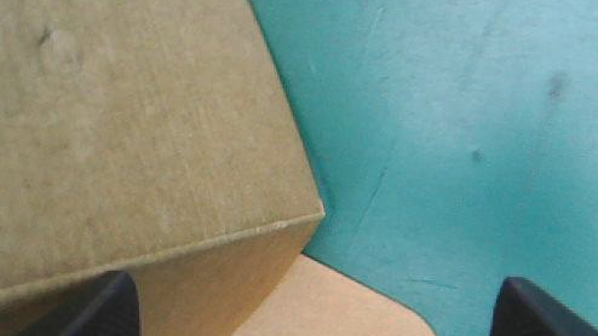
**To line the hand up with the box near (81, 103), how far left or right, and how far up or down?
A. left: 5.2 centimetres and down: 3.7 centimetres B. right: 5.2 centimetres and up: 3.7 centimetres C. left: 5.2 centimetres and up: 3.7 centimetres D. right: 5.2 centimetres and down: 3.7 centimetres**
C

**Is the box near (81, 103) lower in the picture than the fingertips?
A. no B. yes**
A

